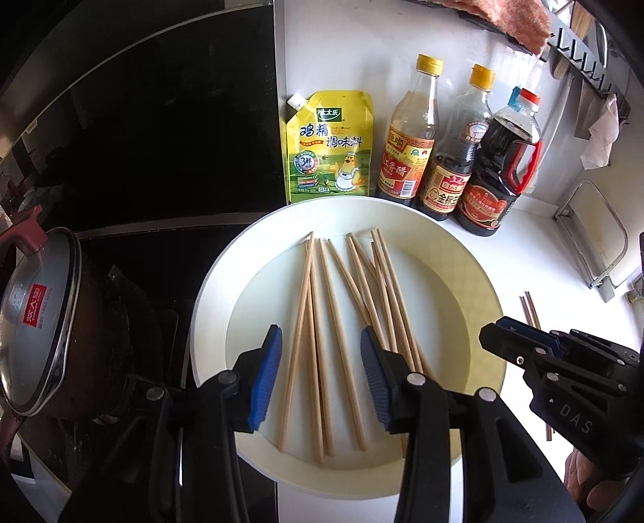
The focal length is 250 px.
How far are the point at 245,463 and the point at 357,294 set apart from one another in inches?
8.47

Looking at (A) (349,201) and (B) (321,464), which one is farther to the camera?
(A) (349,201)

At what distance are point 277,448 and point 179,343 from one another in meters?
0.162

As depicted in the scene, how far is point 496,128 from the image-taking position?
0.233 metres

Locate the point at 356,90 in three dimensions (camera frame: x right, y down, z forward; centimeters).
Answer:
(4.8, -24.7, 27.2)

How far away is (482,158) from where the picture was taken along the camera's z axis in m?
0.279

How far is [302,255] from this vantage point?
287 millimetres

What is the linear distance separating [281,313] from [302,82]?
29.8cm

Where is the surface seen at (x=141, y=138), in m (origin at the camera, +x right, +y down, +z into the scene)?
(-0.234, -0.171, 0.222)

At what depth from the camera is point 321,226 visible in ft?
0.952

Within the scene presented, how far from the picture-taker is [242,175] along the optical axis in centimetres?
29.5

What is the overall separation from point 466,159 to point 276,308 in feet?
1.042

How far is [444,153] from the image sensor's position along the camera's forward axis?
11.29 inches

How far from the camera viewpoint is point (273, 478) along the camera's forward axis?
11.7cm

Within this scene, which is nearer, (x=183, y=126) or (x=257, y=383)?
(x=257, y=383)

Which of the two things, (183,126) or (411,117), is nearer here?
(183,126)

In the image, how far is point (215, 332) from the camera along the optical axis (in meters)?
0.209
